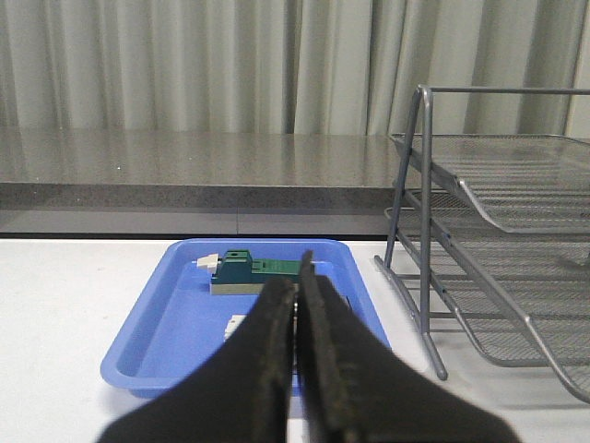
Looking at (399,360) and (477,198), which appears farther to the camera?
(477,198)

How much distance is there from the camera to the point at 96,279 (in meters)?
0.619

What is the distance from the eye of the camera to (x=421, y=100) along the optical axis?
19.31 inches

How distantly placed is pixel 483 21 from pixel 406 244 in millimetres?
906

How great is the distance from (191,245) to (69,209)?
0.234 m

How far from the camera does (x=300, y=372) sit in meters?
0.105

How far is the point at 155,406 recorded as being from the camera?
2.46 inches

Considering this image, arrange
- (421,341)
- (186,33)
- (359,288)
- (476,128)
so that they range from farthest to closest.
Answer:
(476,128) > (186,33) > (359,288) > (421,341)

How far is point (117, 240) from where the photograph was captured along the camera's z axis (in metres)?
0.751

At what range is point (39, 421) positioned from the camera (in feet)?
1.235

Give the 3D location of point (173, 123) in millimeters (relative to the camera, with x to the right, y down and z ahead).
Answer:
(-342, -218, 1270)

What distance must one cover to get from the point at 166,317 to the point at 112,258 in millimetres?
205

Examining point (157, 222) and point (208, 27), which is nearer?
point (157, 222)

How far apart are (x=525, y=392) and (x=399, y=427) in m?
0.442

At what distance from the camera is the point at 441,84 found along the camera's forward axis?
4.218ft

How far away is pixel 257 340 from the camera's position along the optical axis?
0.084m

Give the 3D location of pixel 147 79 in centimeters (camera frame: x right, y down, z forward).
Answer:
(-40.5, -33.2, 124.6)

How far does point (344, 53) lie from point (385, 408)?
1.232 meters

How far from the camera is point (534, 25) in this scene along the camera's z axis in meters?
1.202

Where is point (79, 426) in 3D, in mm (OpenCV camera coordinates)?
(-176, 184, 372)

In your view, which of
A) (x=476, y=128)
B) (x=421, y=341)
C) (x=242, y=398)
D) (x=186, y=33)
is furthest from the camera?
(x=476, y=128)

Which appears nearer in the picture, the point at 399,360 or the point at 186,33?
the point at 399,360

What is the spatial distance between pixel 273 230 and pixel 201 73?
66.1 centimetres
